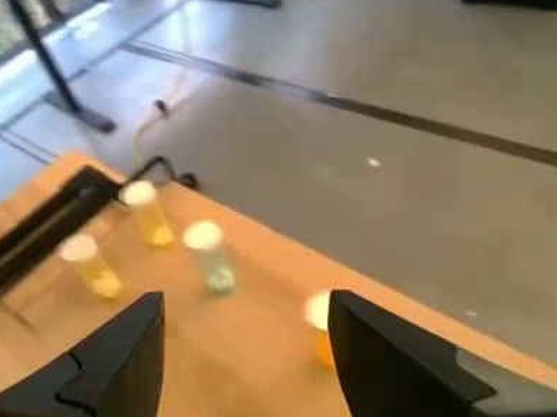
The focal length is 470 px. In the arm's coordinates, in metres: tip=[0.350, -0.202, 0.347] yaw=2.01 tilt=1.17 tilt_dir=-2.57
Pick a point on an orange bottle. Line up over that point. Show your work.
Orange bottle: pixel (316, 315)
Going straight down, the gripper lands: below the image
Gap right in the image ~ 0.010 m
Gap up in the image ~ 0.094 m
Image right, in the arm's axes = (cos(yaw), sin(yaw)) = (cos(2.01), sin(2.01)) = (-0.425, 0.905)
Image up, in the arm's axes = (-sin(yaw), cos(yaw)) = (-0.905, -0.425)
Move = gap right * image right + gap up * image up = 0.010 * (-0.425, 0.905) + 0.094 * (-0.905, -0.425) = (-0.089, -0.031) m
New position = tip + move = (0.350, -0.202) + (-0.089, -0.031) = (0.261, -0.233) m
Distance to move = sqrt((-0.089)**2 + (-0.031)**2) = 0.094 m
Lined up already (within 0.02 m)? 0.094 >= 0.02, so no
